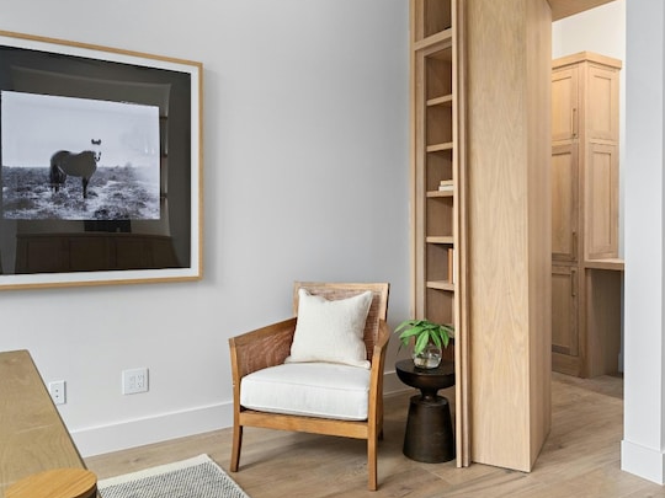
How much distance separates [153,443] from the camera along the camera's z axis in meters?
2.91

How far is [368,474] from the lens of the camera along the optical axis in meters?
2.44

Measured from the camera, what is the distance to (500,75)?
2613mm

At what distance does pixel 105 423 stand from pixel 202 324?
0.66 metres

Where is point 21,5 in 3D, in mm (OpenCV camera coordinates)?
(-1352, -1060, 2582)

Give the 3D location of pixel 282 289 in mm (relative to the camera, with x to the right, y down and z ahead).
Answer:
(-277, 225, 3298)

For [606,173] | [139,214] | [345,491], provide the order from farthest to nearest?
[606,173] > [139,214] > [345,491]

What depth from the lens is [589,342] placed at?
13.5 feet

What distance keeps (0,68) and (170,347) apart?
1.47 m

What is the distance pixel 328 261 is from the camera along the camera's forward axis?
3.45m

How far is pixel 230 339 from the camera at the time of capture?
2.57m

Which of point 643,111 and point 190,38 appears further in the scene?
point 190,38

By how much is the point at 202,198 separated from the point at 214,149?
10.7 inches

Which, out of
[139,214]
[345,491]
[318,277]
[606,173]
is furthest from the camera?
[606,173]

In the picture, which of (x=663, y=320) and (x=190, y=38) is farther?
(x=190, y=38)

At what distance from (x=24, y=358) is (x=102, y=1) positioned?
1.88 m

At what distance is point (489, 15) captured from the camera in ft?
8.69

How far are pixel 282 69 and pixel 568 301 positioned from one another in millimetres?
2545

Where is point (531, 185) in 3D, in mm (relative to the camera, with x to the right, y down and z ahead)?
(867, -279, 2613)

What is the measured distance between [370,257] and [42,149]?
6.16 ft

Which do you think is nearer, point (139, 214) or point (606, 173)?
point (139, 214)

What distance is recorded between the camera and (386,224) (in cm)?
369

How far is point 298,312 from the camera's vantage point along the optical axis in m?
3.03
